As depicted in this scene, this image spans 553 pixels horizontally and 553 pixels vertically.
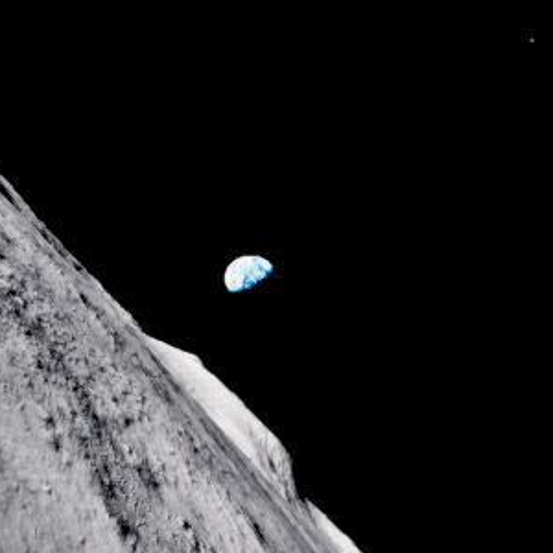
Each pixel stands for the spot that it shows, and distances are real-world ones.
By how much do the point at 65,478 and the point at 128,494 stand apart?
14.0 ft

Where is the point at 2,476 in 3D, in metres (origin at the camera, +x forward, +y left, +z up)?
(14.14, 7.18, -5.22)

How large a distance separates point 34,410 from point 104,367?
1802 centimetres

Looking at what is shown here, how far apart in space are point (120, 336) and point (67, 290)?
11.3 m

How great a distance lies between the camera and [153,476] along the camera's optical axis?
26.1m

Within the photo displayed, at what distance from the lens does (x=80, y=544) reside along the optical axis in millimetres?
14683

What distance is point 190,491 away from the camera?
30.1m

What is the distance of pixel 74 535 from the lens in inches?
584

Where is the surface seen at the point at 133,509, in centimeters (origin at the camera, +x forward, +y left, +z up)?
(2017, 530, -860)

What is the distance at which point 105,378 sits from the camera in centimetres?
3494

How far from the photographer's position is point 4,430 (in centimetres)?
1640

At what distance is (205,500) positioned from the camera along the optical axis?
31347mm

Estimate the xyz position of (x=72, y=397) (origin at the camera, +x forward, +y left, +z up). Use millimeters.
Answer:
(25148, 9195, -5459)

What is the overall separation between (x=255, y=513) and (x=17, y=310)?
83.1 ft

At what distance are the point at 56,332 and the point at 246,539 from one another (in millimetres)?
16291

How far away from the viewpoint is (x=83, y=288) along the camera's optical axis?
229 ft

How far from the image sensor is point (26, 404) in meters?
19.6

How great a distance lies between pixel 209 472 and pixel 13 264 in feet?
64.7
